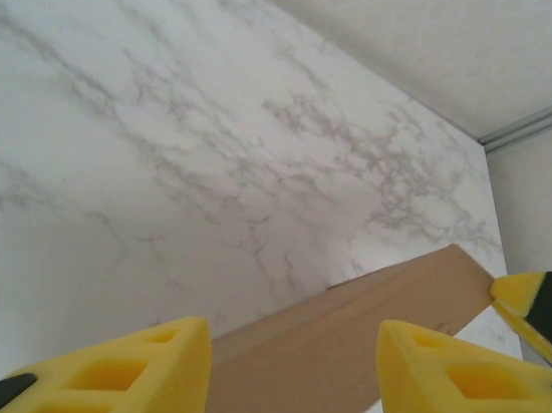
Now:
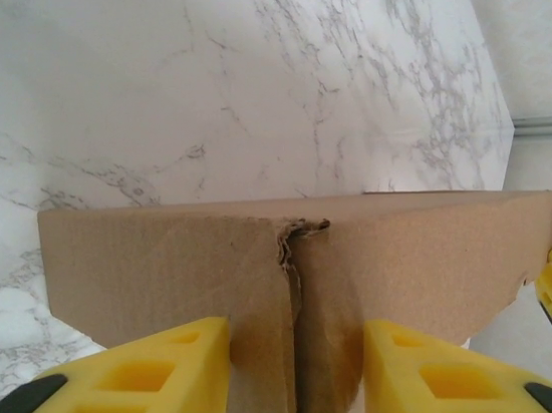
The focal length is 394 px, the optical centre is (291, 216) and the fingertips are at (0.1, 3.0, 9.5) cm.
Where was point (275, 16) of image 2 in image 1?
[189, 194]
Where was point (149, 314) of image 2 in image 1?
out of view
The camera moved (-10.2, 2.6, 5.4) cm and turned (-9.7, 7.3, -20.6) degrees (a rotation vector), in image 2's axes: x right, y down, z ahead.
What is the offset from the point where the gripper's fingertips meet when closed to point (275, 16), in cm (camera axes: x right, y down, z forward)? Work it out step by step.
In image 1: (189, 194)
Lens distortion: small
Without the rotation = (189, 194) rotated by (9.7, -7.3, 20.6) degrees = (158, 78)
Shift in x = 158 - 275 = -117 px
Pixels from centre = 158 - 291 = -133 px
Depth = (focal length × move right - pixels from centre × move ahead) / shift = (394 × (-10.2) - (-133) × 5.4) / (-117) = (-4018.8 - (-718.2)) / (-117) = -3300.6 / (-117) = 28.2 cm
Right of the camera ≈ -1.2 cm
Down from the camera ≈ -14.5 cm
Offset = (right, down, depth) - fingertips = (-1.2, -14.5, 28.2) - (0.1, 3.0, 9.5) = (-1.3, -17.5, 18.7) cm
Between the fingers? no
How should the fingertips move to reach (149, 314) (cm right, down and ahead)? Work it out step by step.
In image 1: out of view, so can't triangulate
Estimated depth ≈ 12.2 cm
Right of the camera = (x - centre x) × depth / focal length = (149 - 291) × 12.2 / 394 = -4.4 cm
Down from the camera = (y - centre y) × depth / focal length = (314 - 216) × 12.2 / 394 = 3.0 cm
Offset = (right, down, depth) - fingertips = (-4.4, 3.0, 12.2) - (0.1, 3.0, 9.5) = (-4.5, 0.0, 2.7) cm
Between the fingers? no
